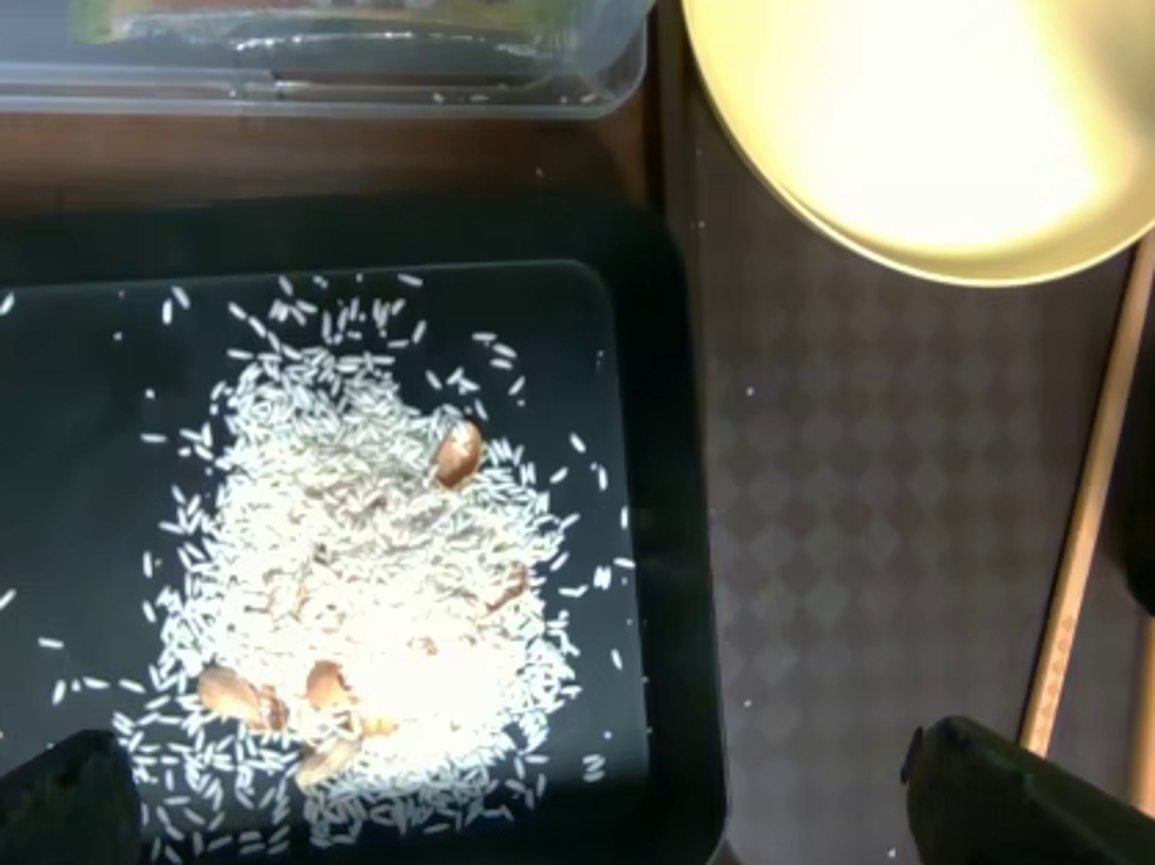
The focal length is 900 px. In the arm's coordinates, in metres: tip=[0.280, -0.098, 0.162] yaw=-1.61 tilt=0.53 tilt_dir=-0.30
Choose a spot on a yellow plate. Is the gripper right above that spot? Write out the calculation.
Yellow plate: at (971, 103)
Where the gripper would land: (424, 601)
Gap right in the picture: about 0.172 m
Gap up in the picture: about 0.158 m
Picture right, in the arm's axes = (cos(yaw), sin(yaw)) = (cos(-1.61), sin(-1.61)) = (-0.039, -0.999)
Picture up, in the arm's axes = (-sin(yaw), cos(yaw)) = (0.999, -0.039)
Move = gap right * picture right + gap up * picture up = 0.172 * (-0.039, -0.999) + 0.158 * (0.999, -0.039) = (0.151, -0.178) m
New position = tip + move = (0.280, -0.098) + (0.151, -0.178) = (0.431, -0.276) m
Length of the move = sqrt(0.151^2 + (-0.178)^2) = 0.233 m
Lined up (within 0.02 m)? 0.233 >= 0.02, so no
